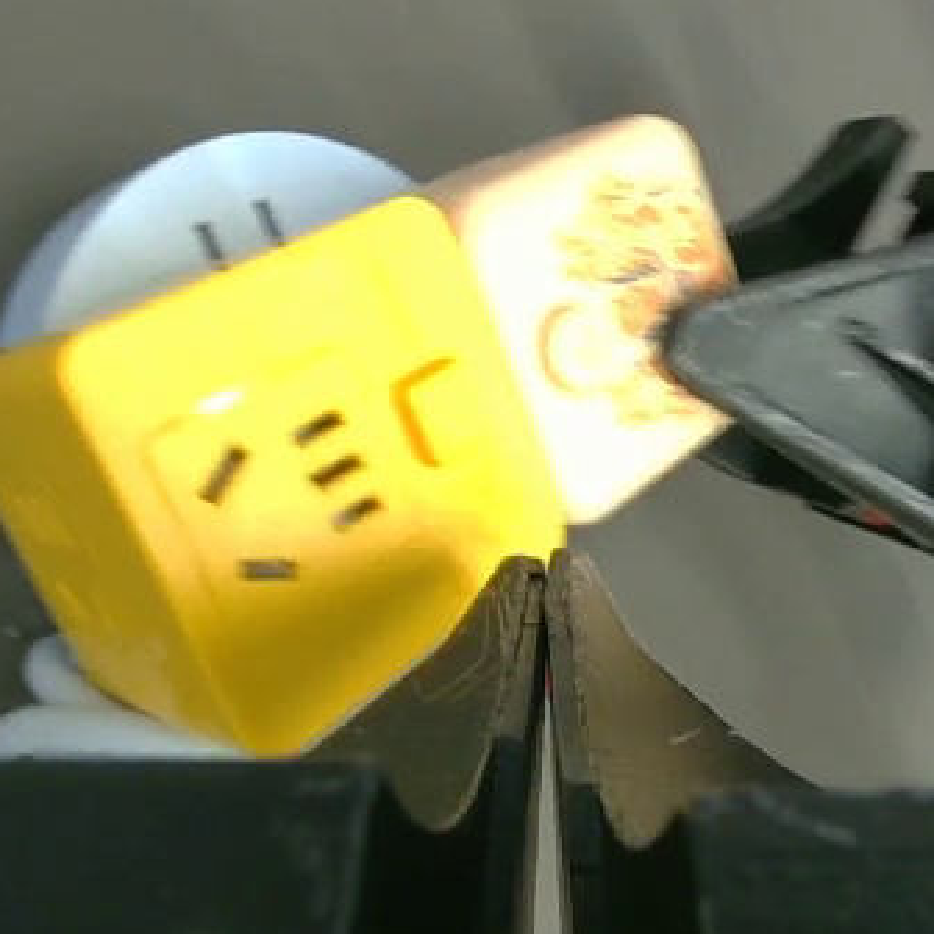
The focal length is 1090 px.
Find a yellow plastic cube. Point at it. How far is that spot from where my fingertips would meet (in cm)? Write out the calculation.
Where the fingertips would meet: at (543, 578), depth ~ 14.9 cm
Yellow plastic cube: at (259, 479), depth ~ 13.8 cm
Ahead = object depth - fingertip depth = 13.8 - 14.9 = -1.1 cm
Right of the fingertips ~ -3.6 cm
Down from the fingertips ~ -1.4 cm
Total distance = sqrt(ahead**2 + right**2 + down**2) = sqrt((-1.1)**2 + (-3.6)**2 + (-1.4)**2) = 4.0 cm
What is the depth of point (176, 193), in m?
0.17
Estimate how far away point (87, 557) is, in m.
0.14
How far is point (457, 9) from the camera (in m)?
0.29
